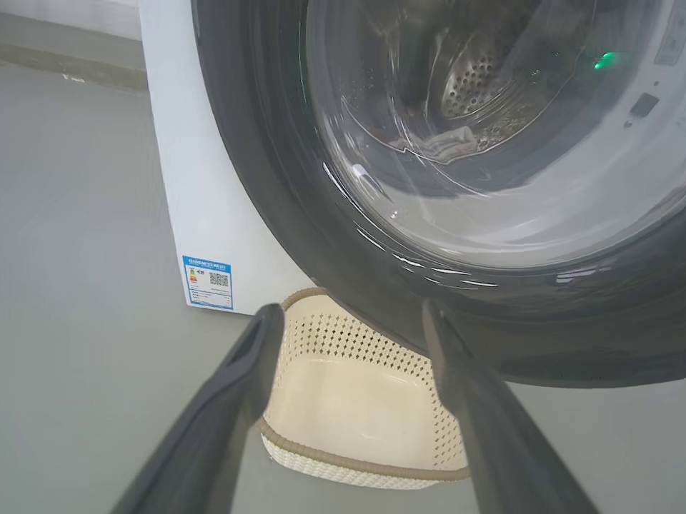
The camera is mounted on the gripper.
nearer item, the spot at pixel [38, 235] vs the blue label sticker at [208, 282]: the blue label sticker at [208, 282]
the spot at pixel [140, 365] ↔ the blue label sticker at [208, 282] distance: 5.7 inches
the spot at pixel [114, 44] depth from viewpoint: 35.2 inches
